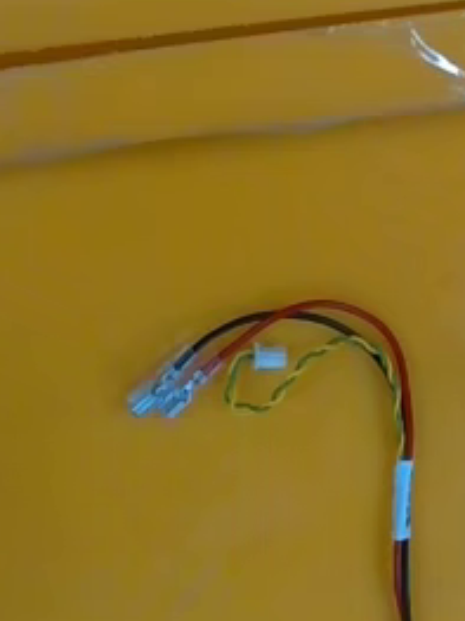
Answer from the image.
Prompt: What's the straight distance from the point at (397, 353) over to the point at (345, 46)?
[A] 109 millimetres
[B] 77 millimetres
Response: A

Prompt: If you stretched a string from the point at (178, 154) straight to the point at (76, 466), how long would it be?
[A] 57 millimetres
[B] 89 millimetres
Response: B

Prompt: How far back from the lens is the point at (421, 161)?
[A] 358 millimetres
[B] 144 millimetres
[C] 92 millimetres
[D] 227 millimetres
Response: D

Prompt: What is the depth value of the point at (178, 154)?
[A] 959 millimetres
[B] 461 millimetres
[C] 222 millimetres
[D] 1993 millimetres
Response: C

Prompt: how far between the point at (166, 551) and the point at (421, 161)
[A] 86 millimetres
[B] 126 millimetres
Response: B

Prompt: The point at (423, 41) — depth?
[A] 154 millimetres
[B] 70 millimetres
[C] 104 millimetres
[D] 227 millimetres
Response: A

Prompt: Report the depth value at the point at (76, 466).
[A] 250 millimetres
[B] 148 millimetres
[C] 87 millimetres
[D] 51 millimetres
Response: A

